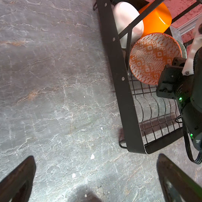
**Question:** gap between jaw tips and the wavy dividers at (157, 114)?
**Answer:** 0.384 meters

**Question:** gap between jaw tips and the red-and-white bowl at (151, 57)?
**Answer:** 0.319 meters

